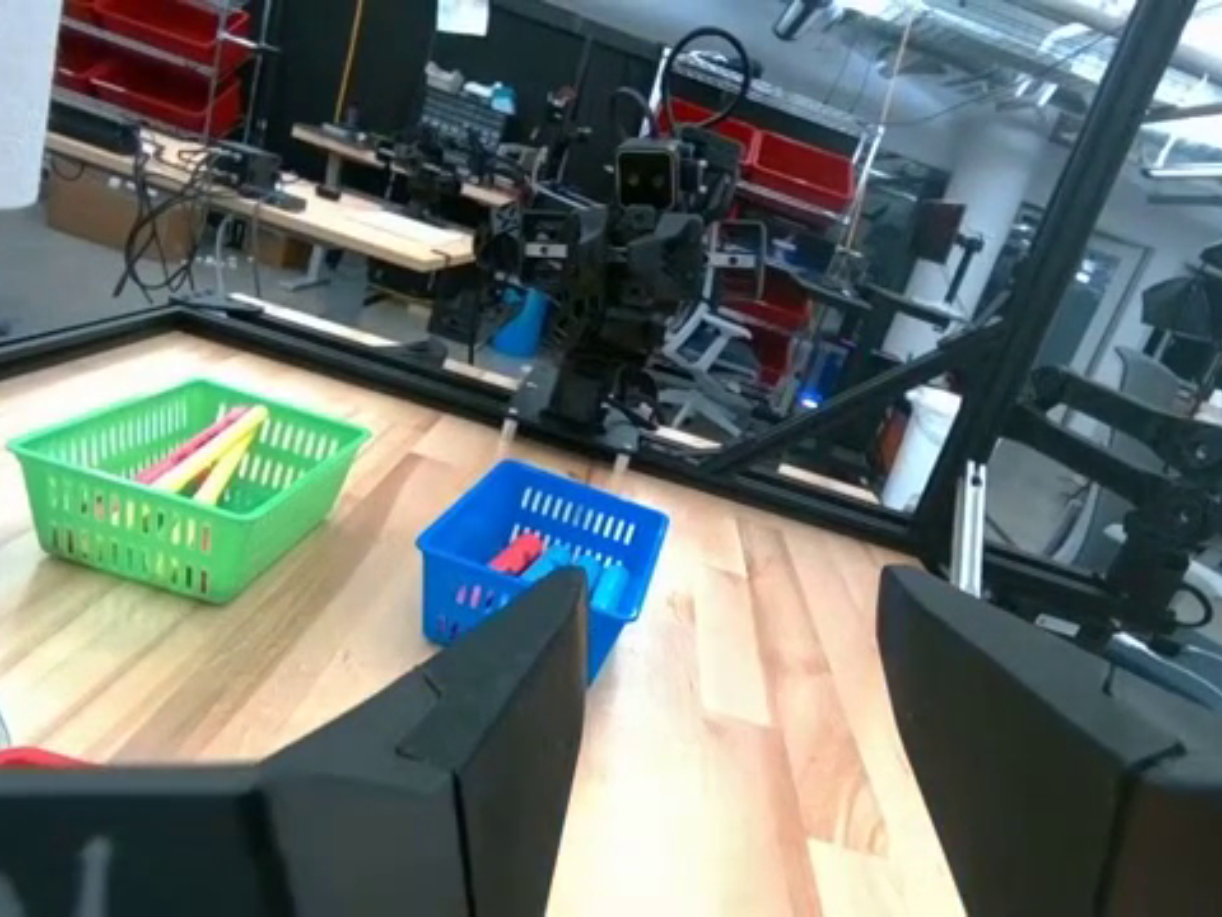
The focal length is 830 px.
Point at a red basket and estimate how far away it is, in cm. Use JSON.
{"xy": [154, 90], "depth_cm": 465.8}
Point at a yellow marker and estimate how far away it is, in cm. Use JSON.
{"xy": [243, 429], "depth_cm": 48.1}
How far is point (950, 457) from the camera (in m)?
0.792
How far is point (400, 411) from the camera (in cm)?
72.7
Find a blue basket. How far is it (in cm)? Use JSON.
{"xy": [520, 500], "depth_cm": 54.0}
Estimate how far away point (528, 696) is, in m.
0.074
